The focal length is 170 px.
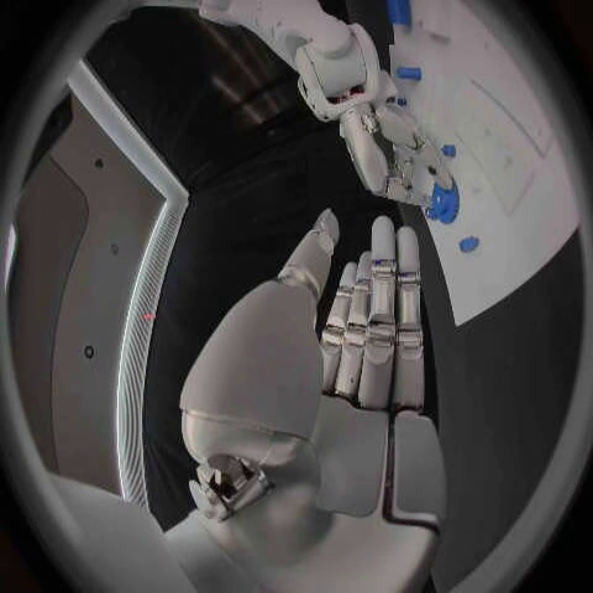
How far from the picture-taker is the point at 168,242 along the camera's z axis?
1.30 m

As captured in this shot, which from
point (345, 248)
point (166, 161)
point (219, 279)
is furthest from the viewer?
point (166, 161)

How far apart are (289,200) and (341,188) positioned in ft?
0.97

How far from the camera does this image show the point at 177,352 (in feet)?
2.92

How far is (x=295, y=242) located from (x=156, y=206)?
5.204 feet

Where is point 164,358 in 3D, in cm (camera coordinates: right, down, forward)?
(-92.3, 33.6, 91.7)

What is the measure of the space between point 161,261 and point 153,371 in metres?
0.78

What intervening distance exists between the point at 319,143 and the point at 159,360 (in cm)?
166.5

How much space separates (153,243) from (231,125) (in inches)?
42.77

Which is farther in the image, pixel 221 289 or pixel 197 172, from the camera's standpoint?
pixel 197 172

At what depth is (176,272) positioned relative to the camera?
1.15 metres

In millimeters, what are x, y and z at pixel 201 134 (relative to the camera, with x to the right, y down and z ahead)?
(-884, -1188, 1105)

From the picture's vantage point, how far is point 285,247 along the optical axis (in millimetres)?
817

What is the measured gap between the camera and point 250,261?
2.868ft

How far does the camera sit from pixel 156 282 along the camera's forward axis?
1.16 m

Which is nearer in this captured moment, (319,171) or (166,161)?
(319,171)

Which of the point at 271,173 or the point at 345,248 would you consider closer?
the point at 345,248

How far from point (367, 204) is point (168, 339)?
1387 mm

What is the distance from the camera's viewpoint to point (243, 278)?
85.5 centimetres

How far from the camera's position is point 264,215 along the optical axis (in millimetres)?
939

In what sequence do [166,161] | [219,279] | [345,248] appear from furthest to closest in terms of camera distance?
[166,161] > [219,279] > [345,248]

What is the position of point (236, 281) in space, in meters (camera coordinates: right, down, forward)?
(-0.338, -0.072, 0.871)

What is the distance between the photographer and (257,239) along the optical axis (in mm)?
903
